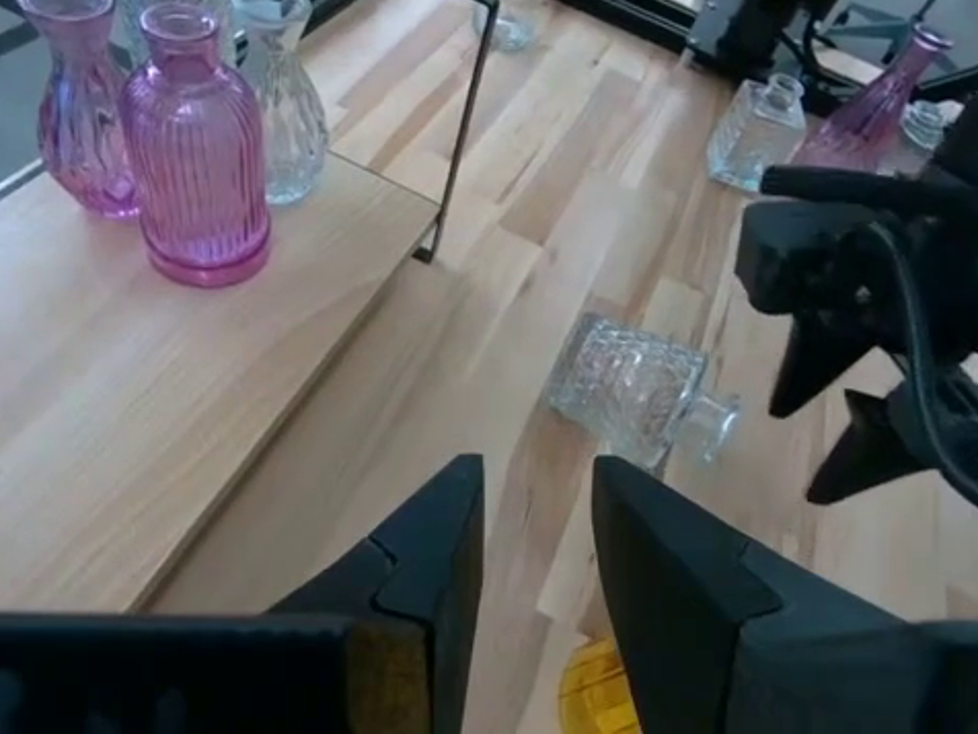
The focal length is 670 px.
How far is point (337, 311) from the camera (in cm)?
36.3
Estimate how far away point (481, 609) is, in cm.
33.1
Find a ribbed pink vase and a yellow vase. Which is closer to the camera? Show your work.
Ribbed pink vase: pixel (187, 105), depth ≈ 28.3 cm
Yellow vase: pixel (586, 689), depth ≈ 31.2 cm
Compare the depths: 28.3 < 31.2
Closer: ribbed pink vase
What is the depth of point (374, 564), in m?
0.068
